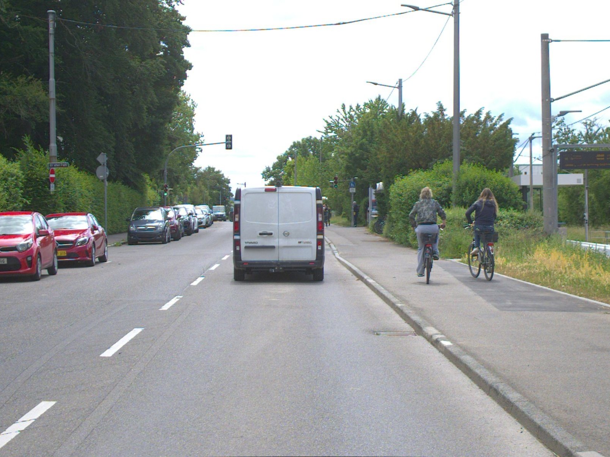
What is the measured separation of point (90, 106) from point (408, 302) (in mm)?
48960

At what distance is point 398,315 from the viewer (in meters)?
19.1

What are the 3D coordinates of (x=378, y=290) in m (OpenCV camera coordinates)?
(1.38, 1.16, 24.47)

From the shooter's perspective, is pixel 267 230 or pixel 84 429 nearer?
pixel 84 429

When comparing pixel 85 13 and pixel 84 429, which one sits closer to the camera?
pixel 84 429

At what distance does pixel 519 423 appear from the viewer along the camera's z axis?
9554 mm

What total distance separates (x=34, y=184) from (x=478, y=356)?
3906 centimetres

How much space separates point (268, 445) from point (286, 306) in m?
11.8

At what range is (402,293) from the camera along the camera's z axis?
22.5 meters

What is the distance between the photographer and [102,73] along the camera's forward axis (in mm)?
72875

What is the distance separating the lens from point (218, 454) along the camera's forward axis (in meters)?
8.31

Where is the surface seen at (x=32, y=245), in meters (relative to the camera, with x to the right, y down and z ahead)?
(-5.75, 0.36, 27.58)

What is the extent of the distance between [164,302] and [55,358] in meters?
7.75

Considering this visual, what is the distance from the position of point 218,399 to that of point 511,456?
123 inches

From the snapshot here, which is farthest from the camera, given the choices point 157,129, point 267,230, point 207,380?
point 157,129

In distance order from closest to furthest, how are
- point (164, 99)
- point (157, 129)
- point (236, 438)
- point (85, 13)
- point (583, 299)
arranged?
1. point (236, 438)
2. point (583, 299)
3. point (85, 13)
4. point (164, 99)
5. point (157, 129)

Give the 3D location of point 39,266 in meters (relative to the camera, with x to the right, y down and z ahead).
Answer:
(-5.58, 0.78, 27.47)

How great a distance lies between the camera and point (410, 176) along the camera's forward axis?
5688 cm

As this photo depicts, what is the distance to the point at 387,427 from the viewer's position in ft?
30.6

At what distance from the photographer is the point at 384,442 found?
879cm

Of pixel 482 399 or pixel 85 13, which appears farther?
pixel 85 13

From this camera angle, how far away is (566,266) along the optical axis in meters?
27.4

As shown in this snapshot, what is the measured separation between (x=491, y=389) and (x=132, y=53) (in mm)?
61489
